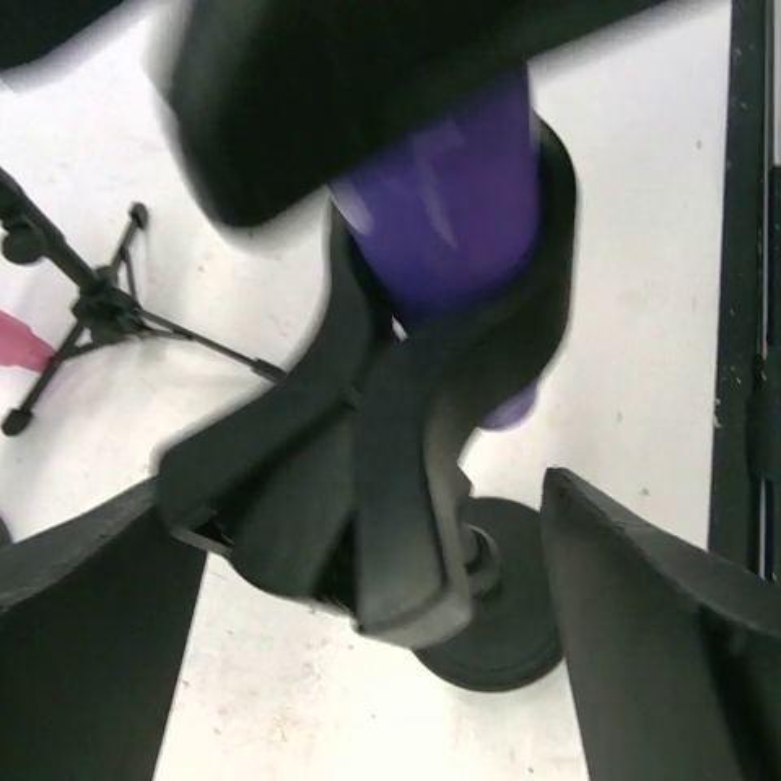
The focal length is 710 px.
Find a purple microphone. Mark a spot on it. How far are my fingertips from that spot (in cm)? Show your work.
Where the fingertips would meet: at (375, 479), depth ≈ 14.9 cm
Purple microphone: at (440, 204), depth ≈ 9.9 cm
Ahead = object depth − fingertip depth = 9.9 − 14.9 = -5.0 cm
Right of the fingertips ≈ 1.1 cm
Down from the fingertips ≈ -4.4 cm
Total distance = √(ahead² + right² + down²) = √((-5.0)² + 1.1² + (-4.4)²) = 6.8 cm
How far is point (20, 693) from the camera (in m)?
0.076
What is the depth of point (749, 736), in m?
0.061
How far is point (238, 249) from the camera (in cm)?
53.5
